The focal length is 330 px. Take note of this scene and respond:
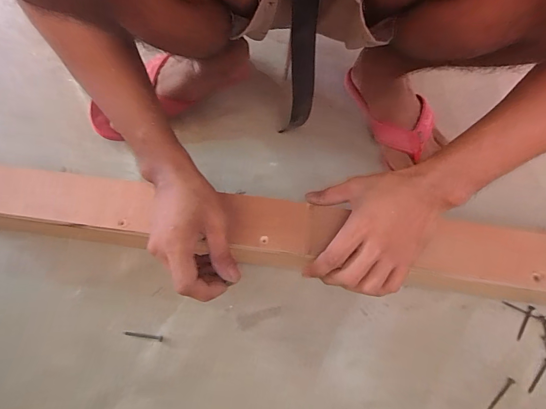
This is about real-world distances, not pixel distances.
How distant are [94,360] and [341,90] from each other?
1.755 feet

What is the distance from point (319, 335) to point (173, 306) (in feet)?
0.603

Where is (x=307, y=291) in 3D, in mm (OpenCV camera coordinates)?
(45, 112, 427)

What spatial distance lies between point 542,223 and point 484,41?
0.380 meters

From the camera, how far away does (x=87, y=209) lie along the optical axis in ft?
1.203

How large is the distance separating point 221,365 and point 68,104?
0.460m

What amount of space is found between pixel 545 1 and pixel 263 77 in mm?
423

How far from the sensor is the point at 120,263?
1.388 ft

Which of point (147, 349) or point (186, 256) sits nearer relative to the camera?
point (186, 256)

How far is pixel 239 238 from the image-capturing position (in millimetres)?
363

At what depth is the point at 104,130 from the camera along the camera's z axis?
0.475 m

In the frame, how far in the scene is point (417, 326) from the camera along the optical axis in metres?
0.413

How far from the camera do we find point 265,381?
1.245ft

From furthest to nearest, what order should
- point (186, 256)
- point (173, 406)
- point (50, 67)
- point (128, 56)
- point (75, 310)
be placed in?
point (50, 67), point (75, 310), point (173, 406), point (128, 56), point (186, 256)

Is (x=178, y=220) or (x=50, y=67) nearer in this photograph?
(x=178, y=220)

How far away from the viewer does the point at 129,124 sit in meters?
0.322

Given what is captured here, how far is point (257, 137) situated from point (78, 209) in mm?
270

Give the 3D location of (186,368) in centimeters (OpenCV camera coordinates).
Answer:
(-10.1, 19.1, 38.0)

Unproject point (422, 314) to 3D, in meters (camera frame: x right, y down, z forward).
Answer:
(0.187, 0.138, 0.418)

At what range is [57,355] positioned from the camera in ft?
1.250

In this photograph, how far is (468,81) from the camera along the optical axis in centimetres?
55.0

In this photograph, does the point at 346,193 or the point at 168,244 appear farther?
the point at 346,193

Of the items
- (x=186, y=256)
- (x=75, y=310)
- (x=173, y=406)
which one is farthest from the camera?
(x=75, y=310)
